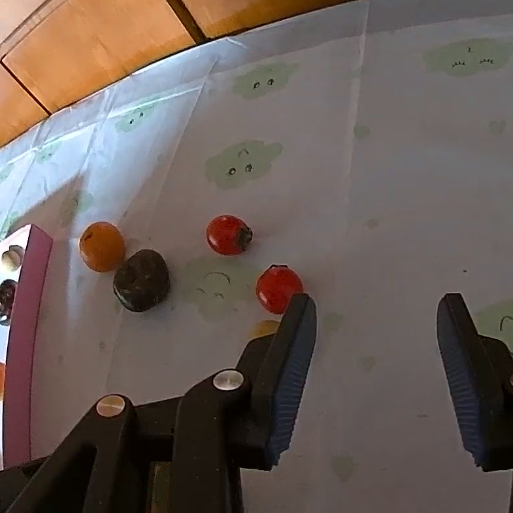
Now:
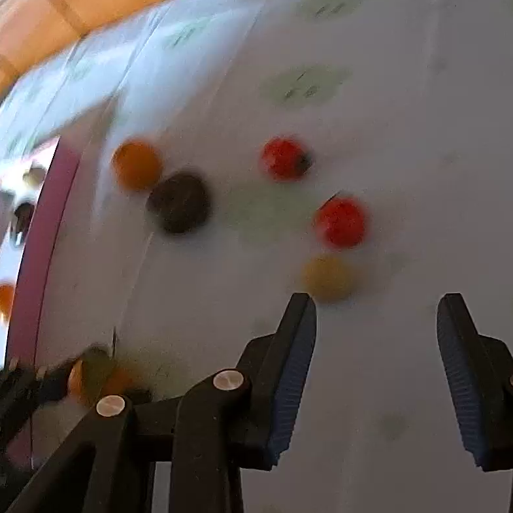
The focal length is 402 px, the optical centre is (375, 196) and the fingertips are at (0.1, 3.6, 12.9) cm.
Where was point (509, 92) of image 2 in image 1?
[427, 150]
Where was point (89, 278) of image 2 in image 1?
[71, 354]
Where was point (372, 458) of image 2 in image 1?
[330, 496]
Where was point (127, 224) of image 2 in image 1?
[99, 302]
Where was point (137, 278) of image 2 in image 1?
[113, 352]
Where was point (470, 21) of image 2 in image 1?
[390, 83]
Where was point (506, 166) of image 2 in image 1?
[427, 223]
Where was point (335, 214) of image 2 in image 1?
[276, 283]
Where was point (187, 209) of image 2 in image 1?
[150, 286]
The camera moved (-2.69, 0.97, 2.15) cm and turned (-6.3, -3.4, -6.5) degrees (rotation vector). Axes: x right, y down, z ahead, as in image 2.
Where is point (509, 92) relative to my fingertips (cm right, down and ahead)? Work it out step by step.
Same point in image 1: (427, 150)
Lens distortion: too large to triangulate
Depth ≈ 22.5 cm
Right of the camera ≈ 8.0 cm
Down from the camera ≈ -6.2 cm
Offset = (right, down, depth) - fingertips = (8.0, -6.2, 22.5) - (0.1, 3.6, 12.9) = (7.9, -9.8, 9.6) cm
Between the fingers? no
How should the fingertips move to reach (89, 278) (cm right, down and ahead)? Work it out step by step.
Same point in image 1: (71, 354)
Lens distortion: too large to triangulate
Depth ≈ 23.7 cm
Right of the camera ≈ -21.1 cm
Down from the camera ≈ 6.0 cm
Offset = (right, down, depth) - fingertips = (-21.1, 6.0, 23.7) - (0.1, 3.6, 12.9) = (-21.2, 2.4, 10.8) cm
Between the fingers? no
